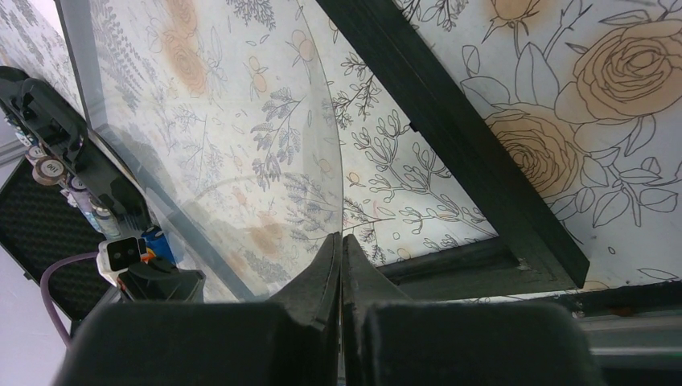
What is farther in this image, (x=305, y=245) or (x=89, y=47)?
(x=89, y=47)

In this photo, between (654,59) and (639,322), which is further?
(639,322)

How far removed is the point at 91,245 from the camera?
703 mm

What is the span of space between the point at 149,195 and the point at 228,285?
18.2cm

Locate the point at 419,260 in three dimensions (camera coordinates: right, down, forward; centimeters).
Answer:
(4.3, 3.6, 19.8)

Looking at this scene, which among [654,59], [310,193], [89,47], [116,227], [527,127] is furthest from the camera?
[116,227]

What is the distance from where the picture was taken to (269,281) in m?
0.398

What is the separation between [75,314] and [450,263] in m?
0.846

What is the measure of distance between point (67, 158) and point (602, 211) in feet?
2.109

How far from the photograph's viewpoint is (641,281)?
4.95 inches

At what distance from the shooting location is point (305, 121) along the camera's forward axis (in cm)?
19.1

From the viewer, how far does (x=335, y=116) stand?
0.573ft

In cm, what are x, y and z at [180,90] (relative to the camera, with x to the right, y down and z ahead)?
(-12.4, -8.1, 26.3)

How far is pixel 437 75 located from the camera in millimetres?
124

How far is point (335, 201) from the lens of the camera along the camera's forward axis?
8.51 inches

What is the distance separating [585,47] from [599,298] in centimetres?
10.2

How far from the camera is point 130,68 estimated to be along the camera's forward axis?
0.974 feet
